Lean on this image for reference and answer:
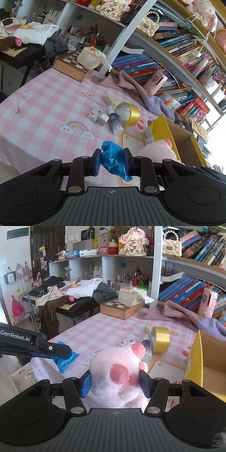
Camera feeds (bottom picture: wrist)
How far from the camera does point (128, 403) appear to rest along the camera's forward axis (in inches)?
4.85

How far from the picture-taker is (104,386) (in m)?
0.120

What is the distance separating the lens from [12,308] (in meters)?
1.854

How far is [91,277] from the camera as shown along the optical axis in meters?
1.074

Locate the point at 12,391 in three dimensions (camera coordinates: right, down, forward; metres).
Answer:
(-1.067, 0.543, 0.986)

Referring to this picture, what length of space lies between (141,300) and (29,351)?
0.585m

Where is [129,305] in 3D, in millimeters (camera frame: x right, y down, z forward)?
(79, -164, 609)

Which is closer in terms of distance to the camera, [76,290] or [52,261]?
[76,290]

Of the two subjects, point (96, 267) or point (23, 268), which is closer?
point (96, 267)

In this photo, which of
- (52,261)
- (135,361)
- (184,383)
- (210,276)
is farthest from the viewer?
(52,261)

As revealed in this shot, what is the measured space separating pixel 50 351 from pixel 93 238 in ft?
4.188

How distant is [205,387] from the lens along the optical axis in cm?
28.9

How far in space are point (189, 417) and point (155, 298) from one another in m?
0.719

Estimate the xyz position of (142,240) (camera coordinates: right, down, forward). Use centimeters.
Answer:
(15.7, -54.0, 54.7)

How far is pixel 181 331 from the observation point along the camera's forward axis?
53.3 centimetres

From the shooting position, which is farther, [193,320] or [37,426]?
[193,320]

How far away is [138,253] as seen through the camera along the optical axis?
601 millimetres

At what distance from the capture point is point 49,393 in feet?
0.230

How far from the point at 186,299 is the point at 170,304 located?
0.499 ft

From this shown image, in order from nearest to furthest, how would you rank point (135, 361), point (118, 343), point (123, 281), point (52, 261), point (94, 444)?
point (94, 444) → point (135, 361) → point (118, 343) → point (123, 281) → point (52, 261)

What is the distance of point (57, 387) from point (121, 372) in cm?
6.2

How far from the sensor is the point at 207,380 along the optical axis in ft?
1.010

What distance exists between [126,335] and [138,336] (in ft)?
0.155
